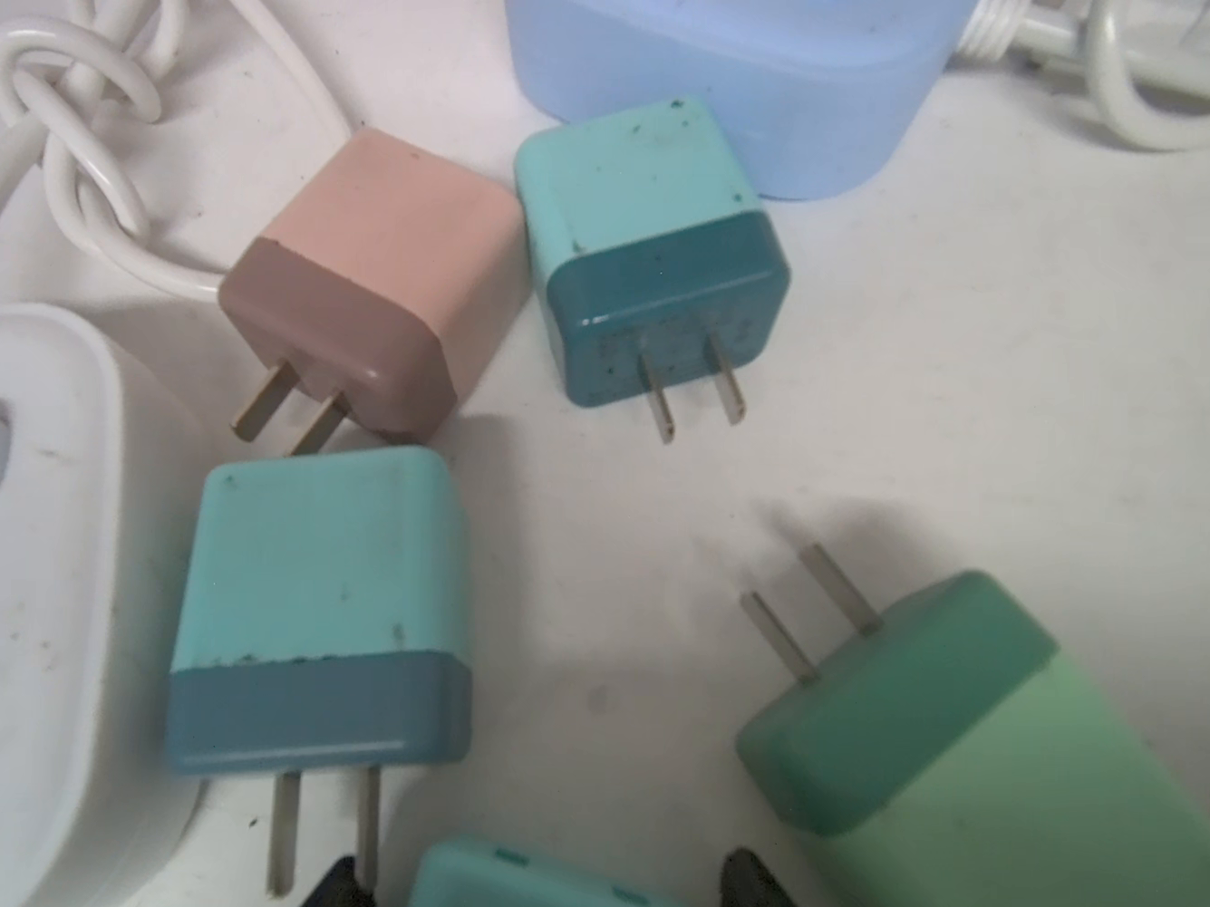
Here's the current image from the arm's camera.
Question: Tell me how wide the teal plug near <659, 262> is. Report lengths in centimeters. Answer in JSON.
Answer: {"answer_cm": 4.1}

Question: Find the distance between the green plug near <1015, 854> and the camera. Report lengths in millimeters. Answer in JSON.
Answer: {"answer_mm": 75}

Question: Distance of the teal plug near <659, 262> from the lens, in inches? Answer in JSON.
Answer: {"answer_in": 4.1}

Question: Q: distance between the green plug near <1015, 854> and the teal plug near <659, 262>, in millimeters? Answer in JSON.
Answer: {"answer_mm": 94}

